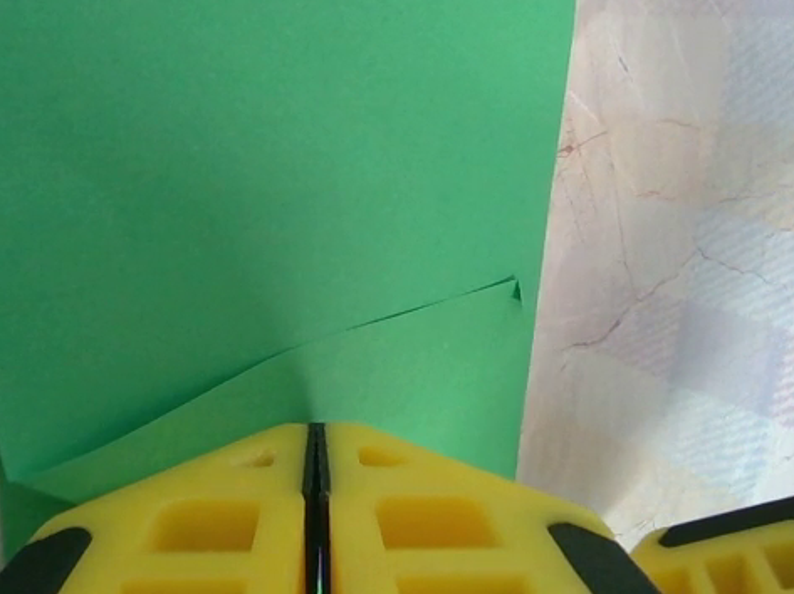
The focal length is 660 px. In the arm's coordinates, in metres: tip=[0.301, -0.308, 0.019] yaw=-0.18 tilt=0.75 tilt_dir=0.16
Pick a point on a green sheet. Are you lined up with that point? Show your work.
Green sheet: pixel (257, 36)
Going straight down, the gripper lands at: (306, 450)
Offset right in the image ≈ -0.008 m
Offset up in the image ≈ 0.057 m
Image right, in the arm's axes = (cos(yaw), sin(yaw)) = (cos(-0.18), sin(-0.18)) = (0.984, -0.179)
Image up, in the arm's axes = (-sin(yaw), cos(yaw)) = (0.179, 0.984)
Move = offset right * image right + offset up * image up = -0.008 * (0.984, -0.179) + 0.057 * (0.179, 0.984) = (0.002, 0.058) m
Goal = tip + move = (0.301, -0.308) + (0.002, 0.058) = (0.303, -0.250) m
Distance to move = sqrt(0.002^2 + 0.058^2) = 0.058 m
Lined up (within 0.02 m)? 0.058 >= 0.02, so no
